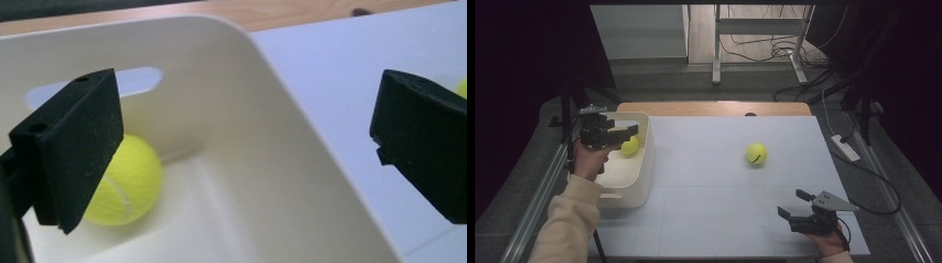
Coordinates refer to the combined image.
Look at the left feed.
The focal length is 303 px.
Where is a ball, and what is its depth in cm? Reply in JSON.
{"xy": [124, 180], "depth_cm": 20.8}
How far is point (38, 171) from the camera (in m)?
0.066
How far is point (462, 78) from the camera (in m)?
0.436
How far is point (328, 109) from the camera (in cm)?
35.0
